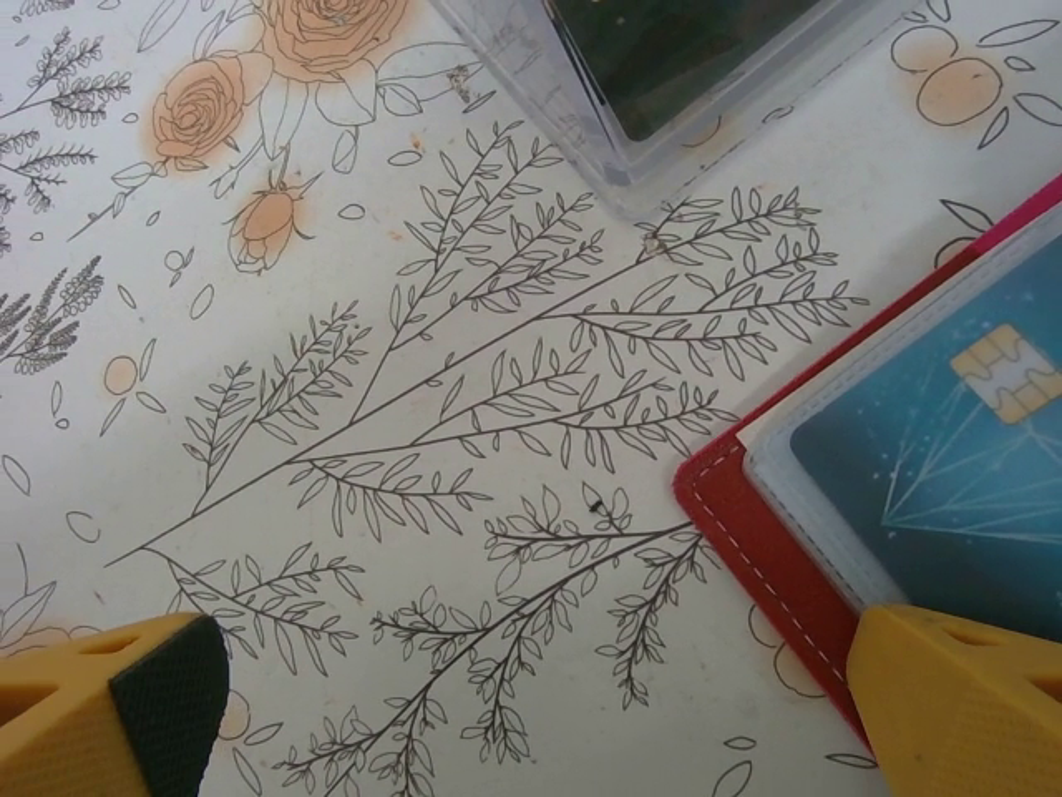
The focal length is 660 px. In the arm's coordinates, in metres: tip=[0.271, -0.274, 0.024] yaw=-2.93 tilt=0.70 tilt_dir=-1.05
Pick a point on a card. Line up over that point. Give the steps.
Card: at (935, 455)
Going straight down, the gripper lands at: (564, 627)
Gap right in the image ≈ 0.056 m
Gap up in the image ≈ 0.025 m
Image right, in the arm's axes = (cos(yaw), sin(yaw)) = (cos(-2.93), sin(-2.93)) = (-0.978, -0.210)
Image up, in the arm's axes = (-sin(yaw), cos(yaw)) = (0.210, -0.978)
Move = gap right × image right + gap up × image up = 0.056 × (-0.978, -0.210) + 0.025 × (0.210, -0.978) = (-0.050, -0.036) m
New position = tip + move = (0.271, -0.274) + (-0.050, -0.036) = (0.221, -0.310) m
Length of the move = √((-0.050)² + (-0.036)²) = 0.062 m
Lined up before moving (within 0.02 m)? 0.062 ≥ 0.02, so no
